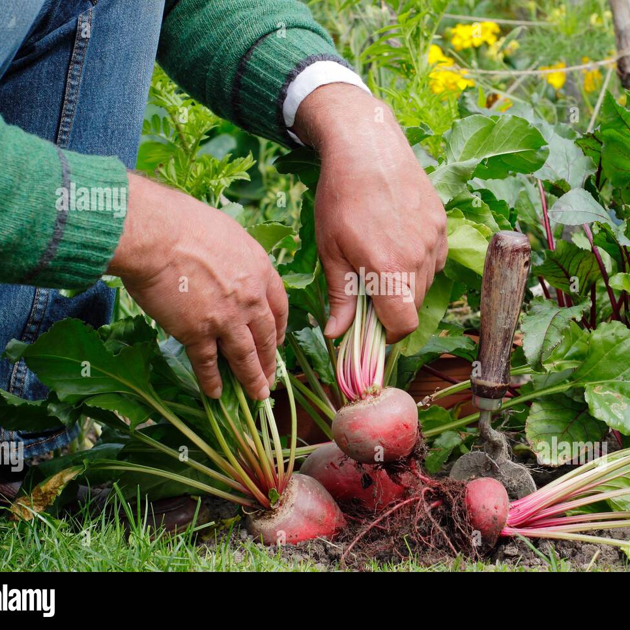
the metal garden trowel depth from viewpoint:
87.6 cm
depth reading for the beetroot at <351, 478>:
93.3 cm
